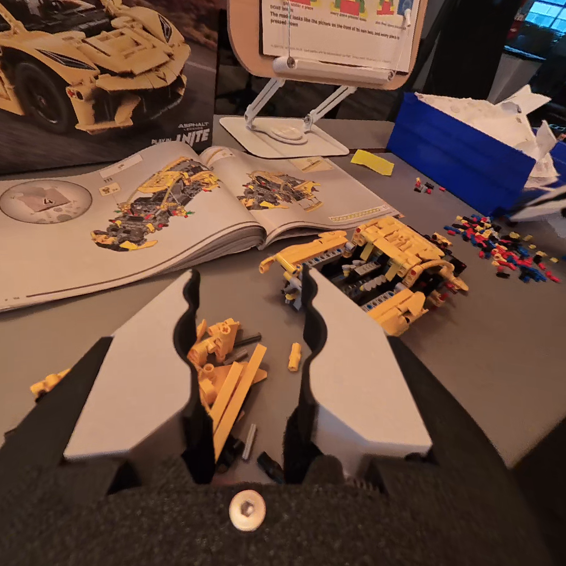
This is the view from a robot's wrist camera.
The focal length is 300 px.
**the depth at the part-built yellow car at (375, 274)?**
It's 32.0 centimeters away.

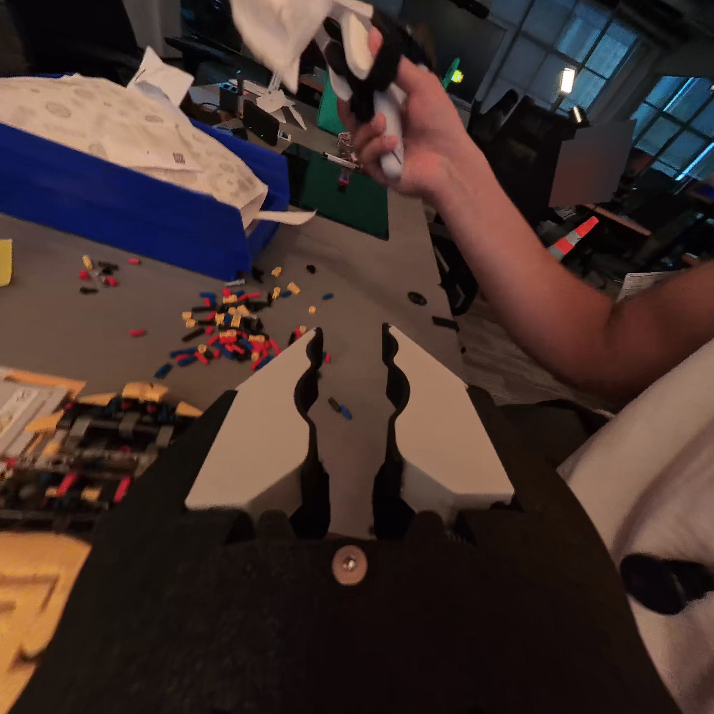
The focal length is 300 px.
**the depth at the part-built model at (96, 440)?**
It's 20.3 centimeters away.

